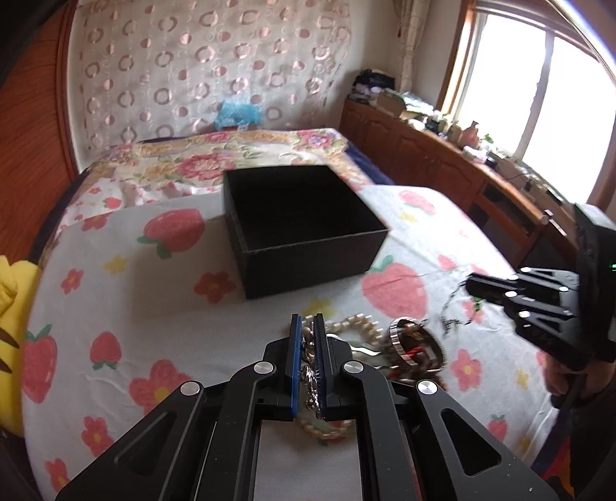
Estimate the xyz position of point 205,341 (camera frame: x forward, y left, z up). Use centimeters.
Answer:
(16.1, 7.8, -6.0)

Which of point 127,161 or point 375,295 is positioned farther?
point 127,161

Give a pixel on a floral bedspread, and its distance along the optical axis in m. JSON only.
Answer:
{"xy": [216, 158], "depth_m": 0.966}

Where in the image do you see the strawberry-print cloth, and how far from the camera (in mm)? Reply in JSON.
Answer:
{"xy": [116, 270], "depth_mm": 183}

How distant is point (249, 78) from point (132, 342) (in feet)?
6.792

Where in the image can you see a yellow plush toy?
[10,278]

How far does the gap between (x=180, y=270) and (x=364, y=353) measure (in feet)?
0.585

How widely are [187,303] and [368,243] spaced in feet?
0.536

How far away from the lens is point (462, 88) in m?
1.242

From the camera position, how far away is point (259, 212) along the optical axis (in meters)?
0.267

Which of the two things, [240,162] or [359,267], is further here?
[240,162]

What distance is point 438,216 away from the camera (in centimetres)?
36.0

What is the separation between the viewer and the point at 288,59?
4.609 ft

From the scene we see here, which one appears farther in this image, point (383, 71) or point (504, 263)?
point (383, 71)

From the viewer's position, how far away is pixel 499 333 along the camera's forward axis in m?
0.208

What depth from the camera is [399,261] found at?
261 millimetres

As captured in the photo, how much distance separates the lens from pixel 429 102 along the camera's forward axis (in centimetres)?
147.1

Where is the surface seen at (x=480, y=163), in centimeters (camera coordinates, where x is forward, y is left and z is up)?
(105.9, -104.5, 59.4)

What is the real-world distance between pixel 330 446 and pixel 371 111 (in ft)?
6.891

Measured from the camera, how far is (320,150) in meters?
1.194
